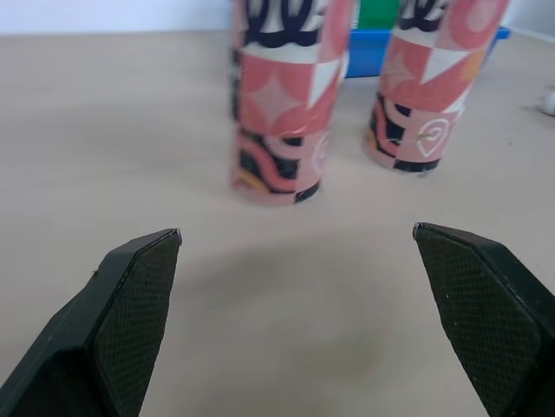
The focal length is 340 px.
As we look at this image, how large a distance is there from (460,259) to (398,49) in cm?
20.0

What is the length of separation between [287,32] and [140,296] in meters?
0.138

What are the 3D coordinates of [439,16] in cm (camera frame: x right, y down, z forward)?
(9.8, -11.8, 20.7)

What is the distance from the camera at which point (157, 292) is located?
0.275 ft

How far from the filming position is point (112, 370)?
0.200ft

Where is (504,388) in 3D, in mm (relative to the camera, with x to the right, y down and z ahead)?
(43, 34, 65)

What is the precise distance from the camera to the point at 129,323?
68 millimetres

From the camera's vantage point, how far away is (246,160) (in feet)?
0.690

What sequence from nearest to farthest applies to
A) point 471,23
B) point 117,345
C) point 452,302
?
point 117,345 → point 452,302 → point 471,23

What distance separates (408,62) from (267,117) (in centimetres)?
11.4

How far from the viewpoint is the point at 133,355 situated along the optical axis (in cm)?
6.9

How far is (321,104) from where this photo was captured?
191 mm

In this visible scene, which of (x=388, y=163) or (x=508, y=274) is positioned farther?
(x=388, y=163)

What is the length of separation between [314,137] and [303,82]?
0.037 meters

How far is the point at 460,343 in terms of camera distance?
0.080 m

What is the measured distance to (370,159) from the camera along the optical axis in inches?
11.29

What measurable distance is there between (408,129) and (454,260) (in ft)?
0.623

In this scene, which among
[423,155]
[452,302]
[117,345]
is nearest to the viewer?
[117,345]

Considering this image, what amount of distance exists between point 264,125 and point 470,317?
0.478ft

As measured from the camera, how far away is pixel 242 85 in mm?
185

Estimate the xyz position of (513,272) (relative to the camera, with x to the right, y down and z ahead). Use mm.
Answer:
(47, 13, 67)

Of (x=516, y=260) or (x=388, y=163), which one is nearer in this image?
(x=516, y=260)

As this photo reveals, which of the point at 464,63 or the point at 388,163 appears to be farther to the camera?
the point at 388,163
